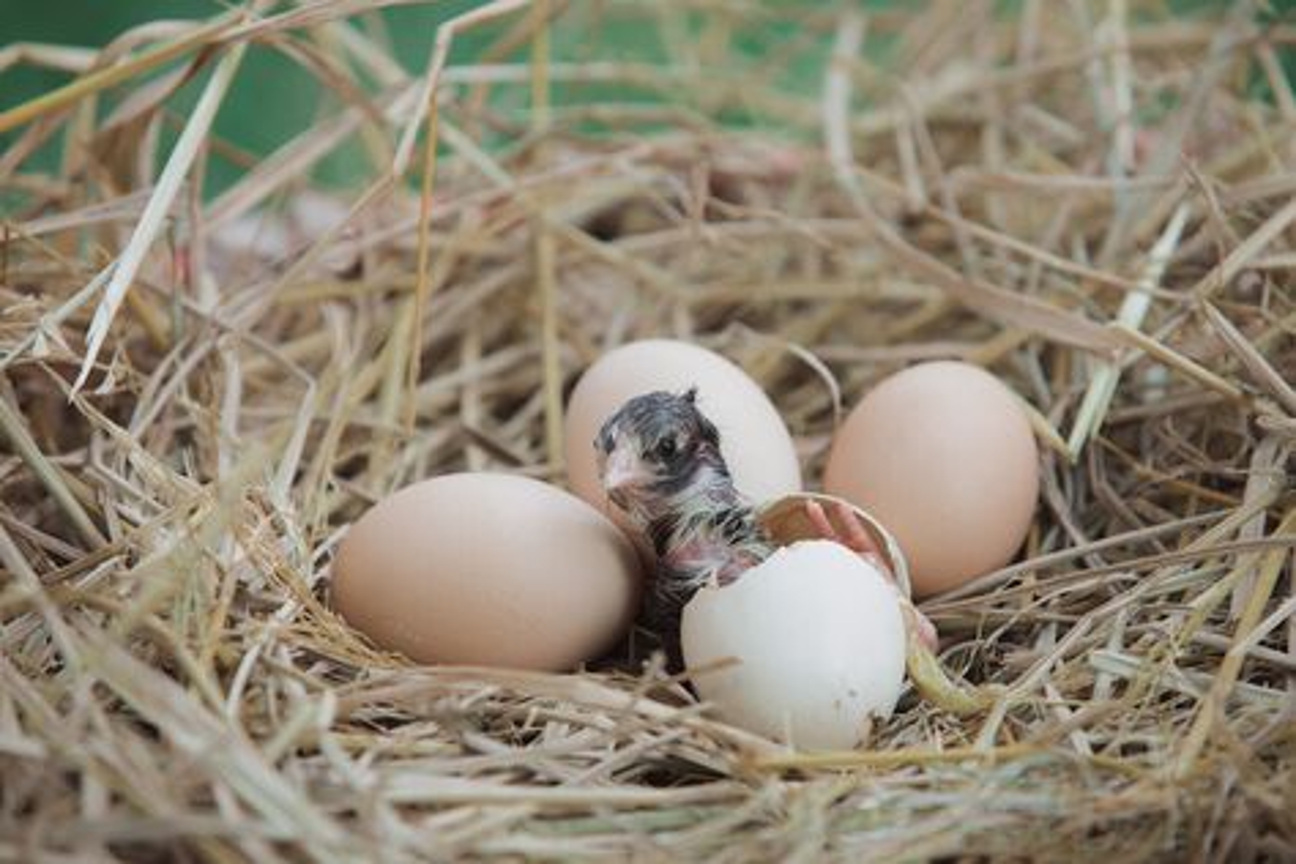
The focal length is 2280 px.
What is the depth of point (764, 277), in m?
0.552
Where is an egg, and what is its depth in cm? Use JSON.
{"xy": [488, 575], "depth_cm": 40.6}
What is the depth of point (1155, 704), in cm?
39.8
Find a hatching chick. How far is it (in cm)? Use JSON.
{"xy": [695, 509], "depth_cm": 41.9}
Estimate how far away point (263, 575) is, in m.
0.408
